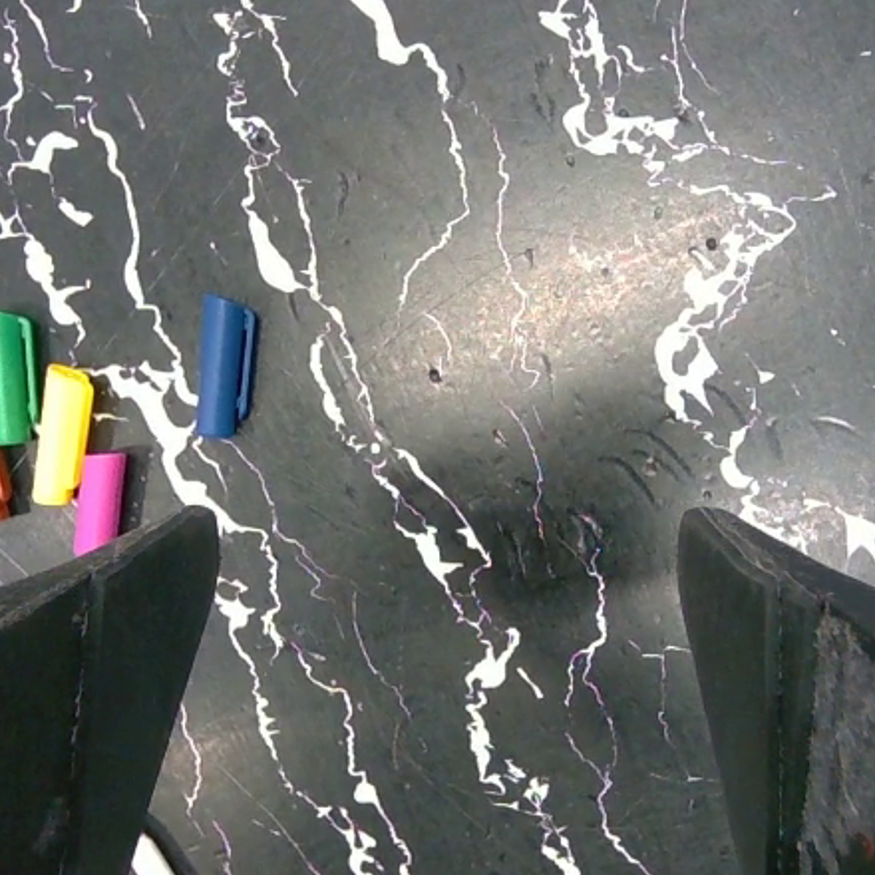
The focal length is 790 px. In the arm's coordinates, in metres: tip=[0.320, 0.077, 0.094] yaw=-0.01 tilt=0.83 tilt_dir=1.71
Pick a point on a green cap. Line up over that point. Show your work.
Green cap: pixel (6, 347)
Going straight down, the gripper lands at: (497, 474)
Error right in the picture ≈ -0.147 m
Error up in the picture ≈ 0.038 m
Picture right, in the arm's axes = (cos(yaw), sin(yaw)) = (cos(-0.01), sin(-0.01)) = (1.000, -0.010)
Picture up, in the arm's axes = (-sin(yaw), cos(yaw)) = (0.010, 1.000)
Move = error right · picture right + error up · picture up = -0.147 · (1.000, -0.010) + 0.038 · (0.010, 1.000) = (-0.147, 0.039) m
Goal = tip + move = (0.320, 0.077) + (-0.147, 0.039) = (0.173, 0.116) m
Length of the move = √((-0.147)² + 0.039²) = 0.152 m
Lined up to begin with (within 0.02 m)? 0.152 ≥ 0.02, so no
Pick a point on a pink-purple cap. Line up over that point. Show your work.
Pink-purple cap: pixel (104, 466)
Going straight down, the gripper lands at: (497, 474)
Error right in the picture ≈ -0.116 m
Error up in the picture ≈ 0.002 m
Picture right, in the arm's axes = (cos(yaw), sin(yaw)) = (cos(-0.01), sin(-0.01)) = (1.000, -0.010)
Picture up, in the arm's axes = (-sin(yaw), cos(yaw)) = (0.010, 1.000)
Move = error right · picture right + error up · picture up = -0.116 · (1.000, -0.010) + 0.002 · (0.010, 1.000) = (-0.116, 0.003) m
Goal = tip + move = (0.320, 0.077) + (-0.116, 0.003) = (0.204, 0.080) m
Length of the move = √((-0.116)² + 0.003²) = 0.116 m
Lined up to begin with (within 0.02 m)? 0.116 ≥ 0.02, so no
